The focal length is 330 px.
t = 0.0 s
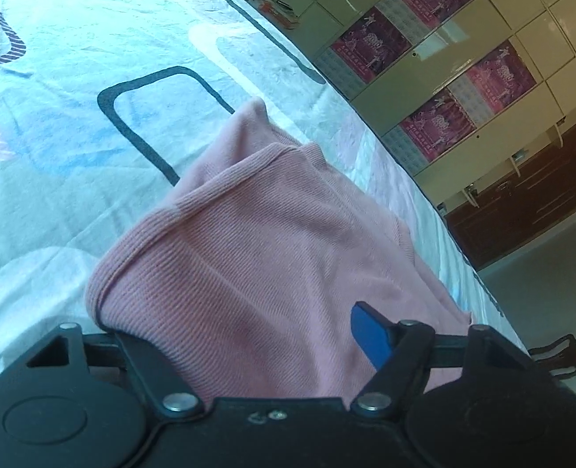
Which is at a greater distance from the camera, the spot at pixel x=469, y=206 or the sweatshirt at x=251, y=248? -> the spot at pixel x=469, y=206
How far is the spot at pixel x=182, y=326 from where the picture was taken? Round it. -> 11 cm
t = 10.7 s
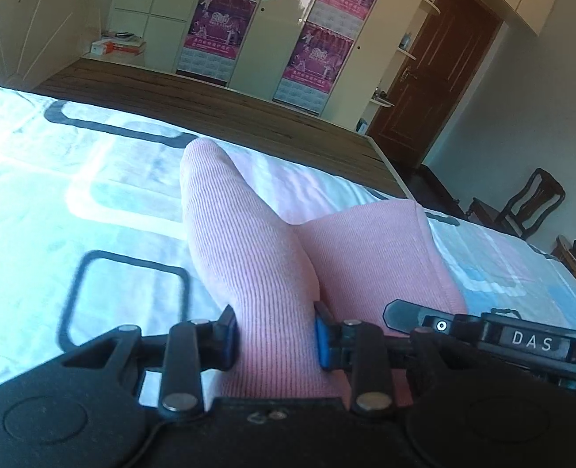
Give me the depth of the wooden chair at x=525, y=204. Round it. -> 221 cm
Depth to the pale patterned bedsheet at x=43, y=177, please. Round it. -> 29 cm
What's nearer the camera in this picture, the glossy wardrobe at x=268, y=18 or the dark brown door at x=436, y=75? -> the glossy wardrobe
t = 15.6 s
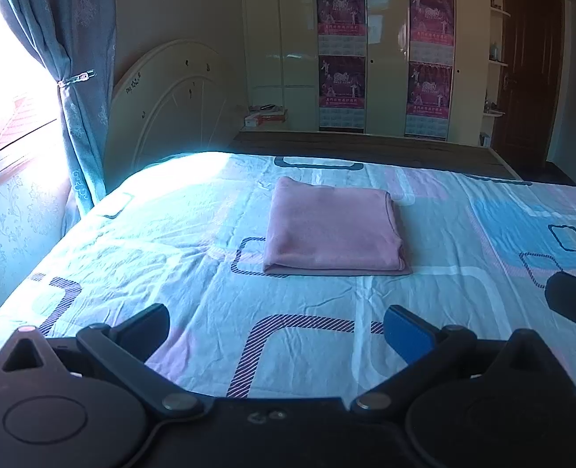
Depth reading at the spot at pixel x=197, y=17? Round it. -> 157 cm
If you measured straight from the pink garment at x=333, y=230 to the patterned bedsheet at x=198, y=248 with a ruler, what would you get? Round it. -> 25 cm
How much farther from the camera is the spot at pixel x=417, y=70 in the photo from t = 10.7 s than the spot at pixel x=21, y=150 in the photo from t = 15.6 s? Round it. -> 206 cm
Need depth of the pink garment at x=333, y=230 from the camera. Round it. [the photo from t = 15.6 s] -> 59 cm
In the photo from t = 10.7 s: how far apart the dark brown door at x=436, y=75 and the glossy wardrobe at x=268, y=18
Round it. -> 186 cm
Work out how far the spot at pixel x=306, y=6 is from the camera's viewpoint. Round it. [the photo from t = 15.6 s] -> 218 cm
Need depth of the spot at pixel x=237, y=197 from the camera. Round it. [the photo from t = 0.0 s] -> 18 cm
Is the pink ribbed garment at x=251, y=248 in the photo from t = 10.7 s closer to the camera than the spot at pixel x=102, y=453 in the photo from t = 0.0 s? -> no
